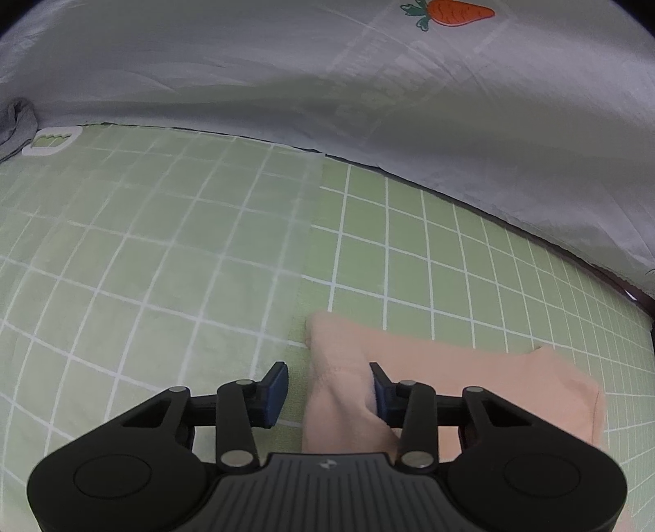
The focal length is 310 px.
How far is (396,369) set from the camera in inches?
6.96

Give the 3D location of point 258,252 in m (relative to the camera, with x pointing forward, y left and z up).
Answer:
(0.199, 0.045, 0.031)

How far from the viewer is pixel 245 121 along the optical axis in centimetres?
24.6

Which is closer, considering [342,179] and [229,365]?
[229,365]

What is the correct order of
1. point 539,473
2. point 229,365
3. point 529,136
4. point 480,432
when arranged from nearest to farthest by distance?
1. point 539,473
2. point 480,432
3. point 229,365
4. point 529,136

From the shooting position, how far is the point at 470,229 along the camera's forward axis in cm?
27.6

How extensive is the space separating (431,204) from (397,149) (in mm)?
63

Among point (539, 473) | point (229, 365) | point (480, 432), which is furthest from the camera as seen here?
point (229, 365)

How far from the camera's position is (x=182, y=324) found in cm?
16.4

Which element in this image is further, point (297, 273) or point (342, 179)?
point (342, 179)

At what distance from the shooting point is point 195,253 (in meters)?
0.187

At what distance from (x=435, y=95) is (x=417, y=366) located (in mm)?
213

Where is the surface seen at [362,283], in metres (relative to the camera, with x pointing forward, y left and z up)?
(0.210, -0.025, 0.011)

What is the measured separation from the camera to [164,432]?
0.065 metres

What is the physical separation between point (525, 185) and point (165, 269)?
13.32 inches

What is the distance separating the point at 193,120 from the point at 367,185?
18.3 cm

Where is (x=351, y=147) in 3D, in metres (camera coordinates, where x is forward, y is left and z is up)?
(0.266, -0.024, 0.145)

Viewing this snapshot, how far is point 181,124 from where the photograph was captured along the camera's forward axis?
0.242 meters

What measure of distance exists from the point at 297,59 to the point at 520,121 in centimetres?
19.9

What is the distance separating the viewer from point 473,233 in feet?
0.902

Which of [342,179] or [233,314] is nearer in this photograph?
[233,314]

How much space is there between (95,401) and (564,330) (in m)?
0.401

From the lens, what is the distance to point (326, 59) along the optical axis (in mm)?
190
